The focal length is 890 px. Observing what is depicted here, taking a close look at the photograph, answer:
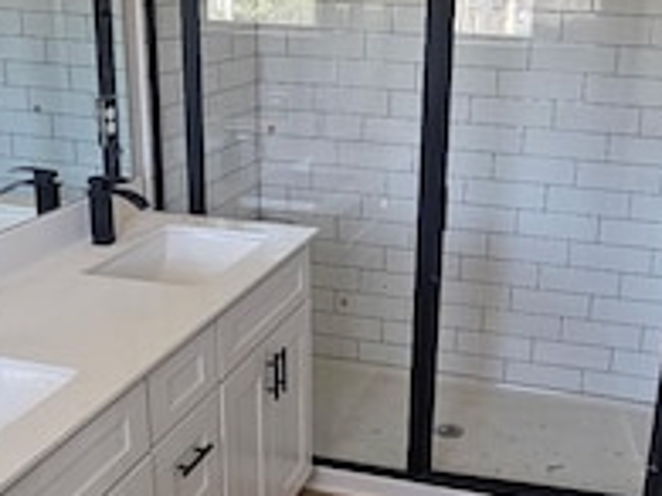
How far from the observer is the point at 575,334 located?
333cm

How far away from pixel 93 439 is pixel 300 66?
2.14 m

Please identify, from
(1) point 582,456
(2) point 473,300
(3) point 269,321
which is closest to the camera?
(3) point 269,321

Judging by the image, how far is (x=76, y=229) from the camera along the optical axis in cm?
245

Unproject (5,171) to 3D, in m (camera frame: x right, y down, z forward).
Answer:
(-0.79, -0.18, 2.28)

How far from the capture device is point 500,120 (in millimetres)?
3253

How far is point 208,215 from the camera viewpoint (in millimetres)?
2921

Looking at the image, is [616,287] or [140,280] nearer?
[140,280]

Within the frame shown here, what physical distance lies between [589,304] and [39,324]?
82.6 inches

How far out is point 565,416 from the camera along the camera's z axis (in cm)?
322

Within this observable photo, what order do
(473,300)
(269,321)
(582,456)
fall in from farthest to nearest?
(473,300)
(582,456)
(269,321)

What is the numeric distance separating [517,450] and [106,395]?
1785 millimetres

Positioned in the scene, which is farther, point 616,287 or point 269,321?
point 616,287

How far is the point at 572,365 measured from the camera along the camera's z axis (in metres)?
3.36

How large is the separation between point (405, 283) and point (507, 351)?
48 cm

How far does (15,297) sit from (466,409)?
69.6 inches

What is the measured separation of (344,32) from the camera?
334 cm

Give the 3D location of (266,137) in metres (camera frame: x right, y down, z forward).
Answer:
(-0.23, -0.42, 3.50)

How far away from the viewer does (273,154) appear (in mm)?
3519

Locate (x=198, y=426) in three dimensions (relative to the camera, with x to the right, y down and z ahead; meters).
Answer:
(-0.28, 0.39, 1.98)

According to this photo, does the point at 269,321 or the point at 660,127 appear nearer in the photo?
the point at 269,321

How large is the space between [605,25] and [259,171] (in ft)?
4.58

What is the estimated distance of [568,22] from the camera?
3.07 m
